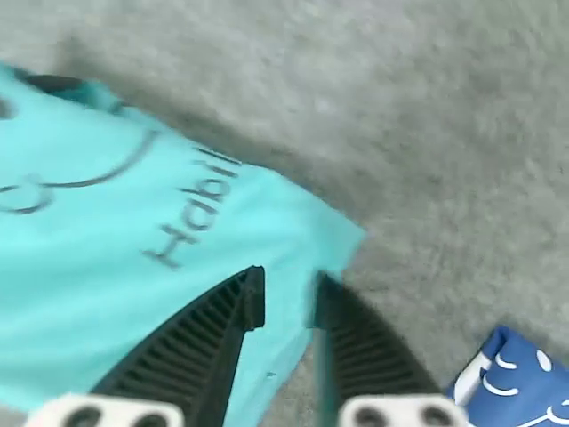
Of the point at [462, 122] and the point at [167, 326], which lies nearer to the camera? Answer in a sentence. From the camera's viewpoint, the closer of the point at [462, 122] and the point at [167, 326] is the point at [167, 326].
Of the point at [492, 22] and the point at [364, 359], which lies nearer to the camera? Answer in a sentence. From the camera's viewpoint, the closer of the point at [492, 22] and the point at [364, 359] is the point at [364, 359].
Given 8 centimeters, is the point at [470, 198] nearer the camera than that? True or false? false
